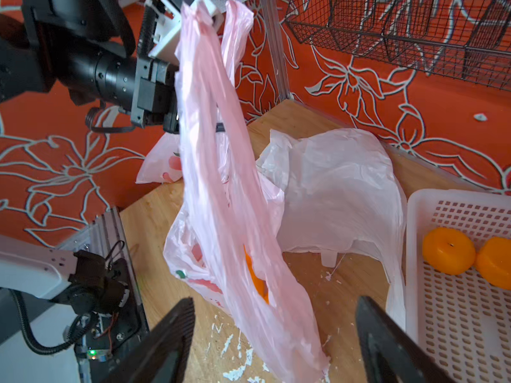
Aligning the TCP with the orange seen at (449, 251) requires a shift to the right.
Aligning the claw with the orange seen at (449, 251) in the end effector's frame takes 292 mm to the right and 167 mm down.
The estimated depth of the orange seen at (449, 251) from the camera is 363 mm.
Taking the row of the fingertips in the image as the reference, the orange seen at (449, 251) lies above it.
